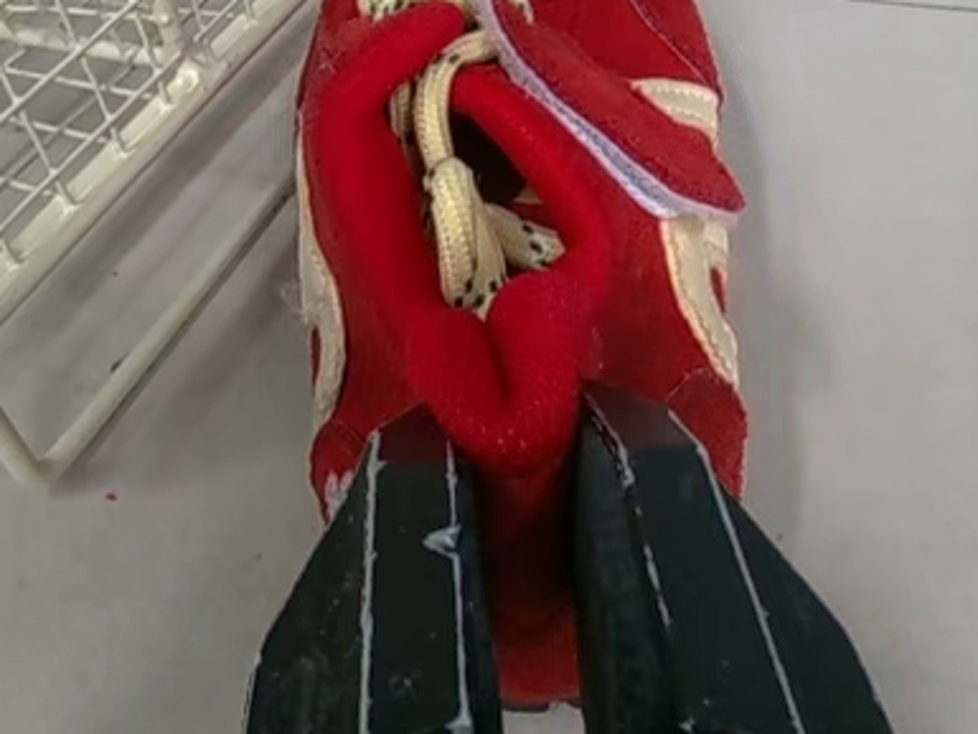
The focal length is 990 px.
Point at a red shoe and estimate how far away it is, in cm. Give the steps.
Position in the image: (522, 247)
Edge pixels: (303, 286), (722, 276)
Size in pixels = √((722 − 303)² + (286 − 276)²) = 419 px
Physical size ≈ 5.1 cm
Depth = focal length × physical size / size in pixels = 990 × 5.1 / 419 = 12.1 cm
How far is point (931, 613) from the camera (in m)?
0.127
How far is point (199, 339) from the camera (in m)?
0.176
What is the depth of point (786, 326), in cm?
16.0
